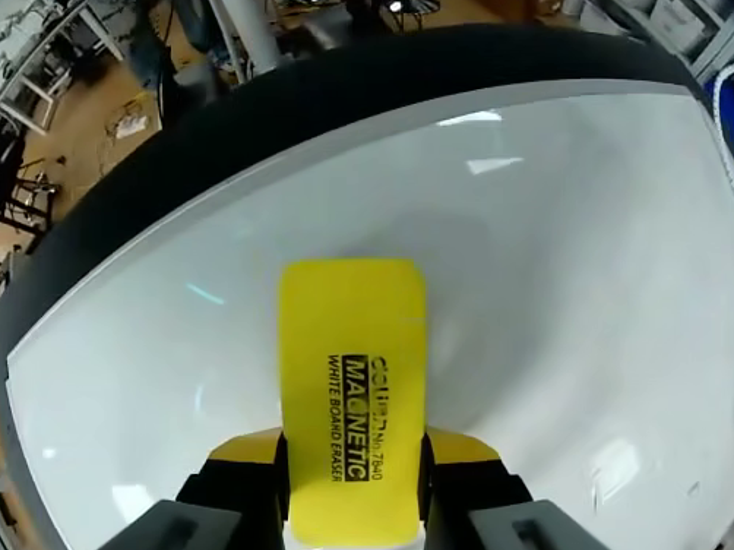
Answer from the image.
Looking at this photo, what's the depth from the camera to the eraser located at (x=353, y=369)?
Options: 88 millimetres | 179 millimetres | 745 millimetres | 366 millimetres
88 millimetres
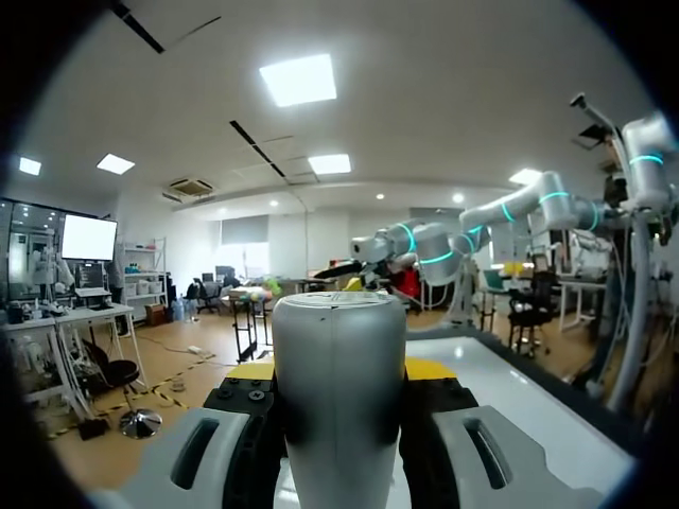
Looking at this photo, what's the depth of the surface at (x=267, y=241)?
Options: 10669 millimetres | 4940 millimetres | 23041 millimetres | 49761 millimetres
4940 millimetres
